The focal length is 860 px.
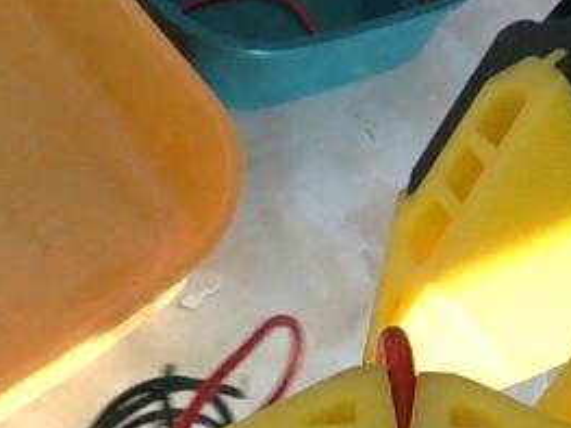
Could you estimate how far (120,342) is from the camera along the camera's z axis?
33.8 centimetres

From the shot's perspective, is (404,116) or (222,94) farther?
(404,116)

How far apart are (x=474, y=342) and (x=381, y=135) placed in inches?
10.32

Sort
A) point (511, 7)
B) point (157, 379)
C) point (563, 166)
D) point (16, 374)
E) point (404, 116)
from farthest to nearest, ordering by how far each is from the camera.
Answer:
point (511, 7) → point (404, 116) → point (157, 379) → point (16, 374) → point (563, 166)

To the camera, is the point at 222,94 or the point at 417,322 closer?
the point at 417,322

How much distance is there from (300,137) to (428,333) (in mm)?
256

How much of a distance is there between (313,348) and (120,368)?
2.88 inches

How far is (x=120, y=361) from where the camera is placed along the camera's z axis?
1.099ft

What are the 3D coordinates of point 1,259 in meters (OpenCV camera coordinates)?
(-0.106, 0.016, 0.342)

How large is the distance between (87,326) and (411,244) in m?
0.16

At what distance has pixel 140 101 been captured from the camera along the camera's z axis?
1.164 feet

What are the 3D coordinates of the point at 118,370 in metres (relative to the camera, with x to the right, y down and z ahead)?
(-0.060, 0.056, 0.334)

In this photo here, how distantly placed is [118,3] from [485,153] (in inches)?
9.05

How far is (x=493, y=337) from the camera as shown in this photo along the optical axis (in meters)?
0.14

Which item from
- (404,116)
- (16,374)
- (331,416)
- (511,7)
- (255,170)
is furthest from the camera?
(511,7)

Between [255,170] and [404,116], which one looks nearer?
[255,170]

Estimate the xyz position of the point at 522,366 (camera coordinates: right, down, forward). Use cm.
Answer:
(4.1, 2.6, 14.8)

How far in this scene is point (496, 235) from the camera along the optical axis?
0.447ft

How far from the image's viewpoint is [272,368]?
343 mm

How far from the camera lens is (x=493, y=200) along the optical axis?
13.4 centimetres

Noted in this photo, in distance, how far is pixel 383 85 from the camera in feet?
1.36

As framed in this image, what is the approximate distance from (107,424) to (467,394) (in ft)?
0.85

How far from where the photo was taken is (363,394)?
0.09 m
